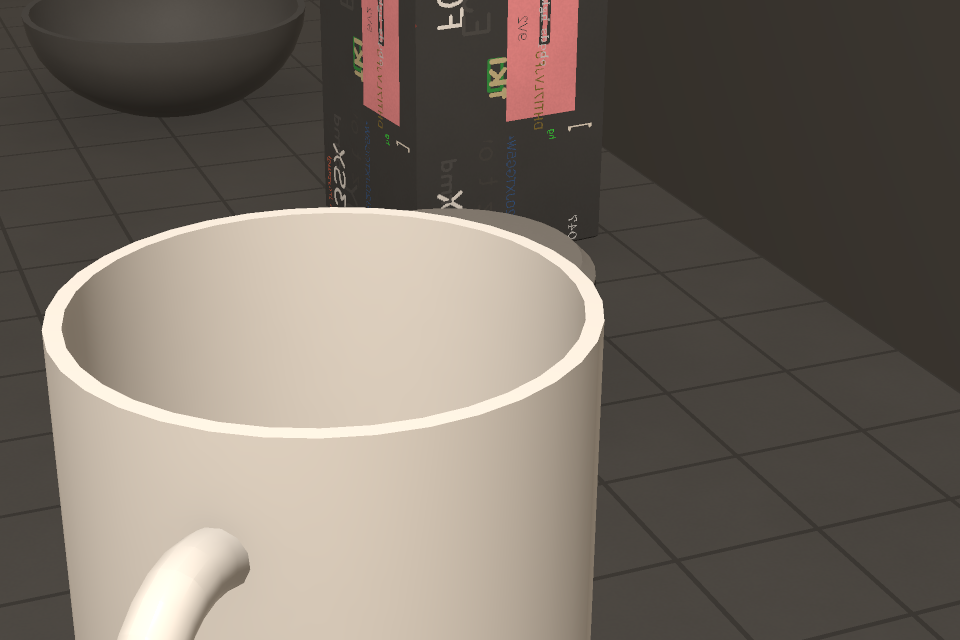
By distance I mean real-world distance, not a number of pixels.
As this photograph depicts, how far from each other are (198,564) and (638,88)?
1055mm

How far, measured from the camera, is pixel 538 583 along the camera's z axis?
10.44 inches

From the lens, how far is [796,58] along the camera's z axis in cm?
105.1

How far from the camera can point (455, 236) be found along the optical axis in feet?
1.02

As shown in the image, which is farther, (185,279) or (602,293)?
(602,293)

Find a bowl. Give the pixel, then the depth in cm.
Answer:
(163, 66), 67.9 cm

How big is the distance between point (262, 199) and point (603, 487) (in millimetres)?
239

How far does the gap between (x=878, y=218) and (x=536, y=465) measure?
30.62 inches

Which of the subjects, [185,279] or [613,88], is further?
[613,88]

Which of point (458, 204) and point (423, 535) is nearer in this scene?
point (423, 535)

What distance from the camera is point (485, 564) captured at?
255 millimetres

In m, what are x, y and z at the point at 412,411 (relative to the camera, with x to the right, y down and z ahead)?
(-0.013, 0.018, 0.331)

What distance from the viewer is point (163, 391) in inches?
12.34

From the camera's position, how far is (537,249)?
30.0 centimetres

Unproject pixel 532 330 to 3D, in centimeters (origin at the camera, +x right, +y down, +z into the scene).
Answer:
(0.9, 0.2, 30.6)

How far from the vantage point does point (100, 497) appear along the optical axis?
255 mm

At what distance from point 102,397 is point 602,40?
0.35m

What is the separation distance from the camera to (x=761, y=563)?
408 millimetres
